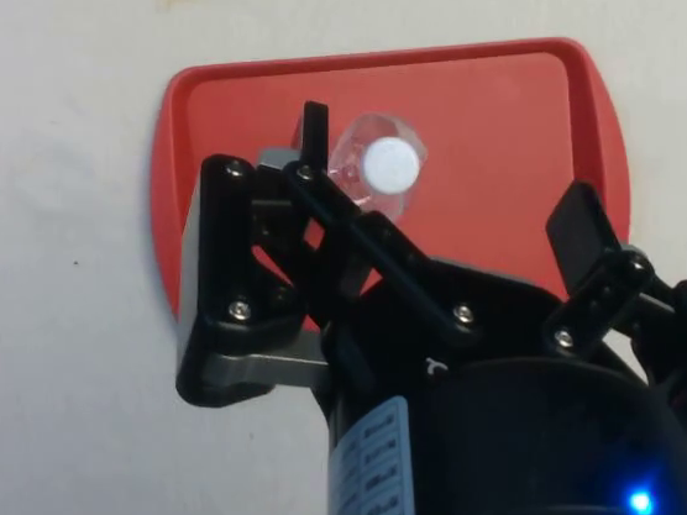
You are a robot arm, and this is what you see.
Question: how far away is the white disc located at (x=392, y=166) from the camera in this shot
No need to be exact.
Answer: 42cm

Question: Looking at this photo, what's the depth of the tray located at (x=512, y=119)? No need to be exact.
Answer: 64cm

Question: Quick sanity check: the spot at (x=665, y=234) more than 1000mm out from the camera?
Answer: no

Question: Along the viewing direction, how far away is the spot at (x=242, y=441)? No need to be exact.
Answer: 65cm

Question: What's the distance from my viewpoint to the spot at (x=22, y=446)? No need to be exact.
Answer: 63cm

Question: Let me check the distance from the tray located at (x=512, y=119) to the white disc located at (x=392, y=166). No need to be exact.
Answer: 26cm

